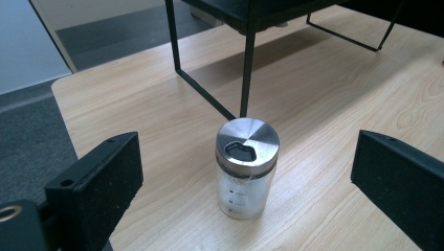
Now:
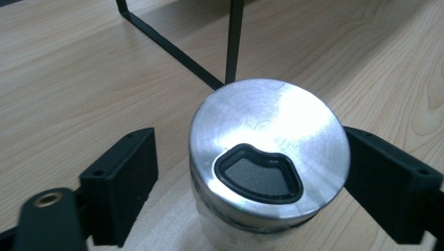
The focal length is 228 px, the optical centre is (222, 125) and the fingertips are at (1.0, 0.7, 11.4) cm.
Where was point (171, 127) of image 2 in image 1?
[203, 144]
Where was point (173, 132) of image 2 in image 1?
[204, 148]
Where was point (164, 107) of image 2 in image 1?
[200, 132]
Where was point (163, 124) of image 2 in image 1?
[198, 143]
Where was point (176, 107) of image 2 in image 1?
[207, 133]
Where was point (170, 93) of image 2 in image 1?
[203, 124]
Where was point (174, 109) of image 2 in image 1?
[206, 134]
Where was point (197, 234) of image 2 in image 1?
[213, 207]
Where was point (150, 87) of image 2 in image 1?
[191, 120]
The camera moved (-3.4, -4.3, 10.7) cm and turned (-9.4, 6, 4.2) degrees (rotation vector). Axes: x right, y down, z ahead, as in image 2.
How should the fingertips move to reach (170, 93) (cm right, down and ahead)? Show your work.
Match in image 1: (203, 124)
Lens distortion: small
Without the rotation = (203, 124) rotated by (9.4, -6, -4.2) degrees = (177, 88)
Disparity in x = 177 - 170 = 7 px, too small to triangulate
Depth by eye ≈ 34.1 cm
Right of the camera = (x - centre x) × depth / focal length = (170 - 222) × 34.1 / 228 = -7.8 cm
Down from the camera = (y - centre y) × depth / focal length = (93 - 125) × 34.1 / 228 = -4.8 cm
From the fingertips = (right, down, depth) - fingertips = (-7.8, -4.8, 34.1) - (1.0, 0.7, 11.4) = (-8.8, -5.5, 22.7) cm
Between the fingers? no
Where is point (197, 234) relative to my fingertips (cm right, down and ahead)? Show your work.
Match in image 1: (213, 207)
Lens distortion: small
Without the rotation = (213, 207) rotated by (9.4, -6, -4.2) degrees = (194, 169)
Disparity in y = 169 - 234 = -65 px
Pixels from centre = 169 - 125 = 44 px
Depth = (focal length × move down - pixels from centre × move ahead) / disparity = (228 × (-4.3) - 44 × 10.7) / (-65) = (-980.4 - 470.8) / (-65) = -1451.2 / (-65) = 22.3 cm
Right of the camera = (x - centre x) × depth / focal length = (197 - 222) × 22.3 / 228 = -2.4 cm
Down from the camera = (y - centre y) × depth / focal length = (234 - 125) × 22.3 / 228 = 10.7 cm
From the fingertips = (right, down, depth) - fingertips = (-2.4, 10.7, 22.3) - (1.0, 0.7, 11.4) = (-3.4, 10.0, 10.9) cm
Between the fingers? no
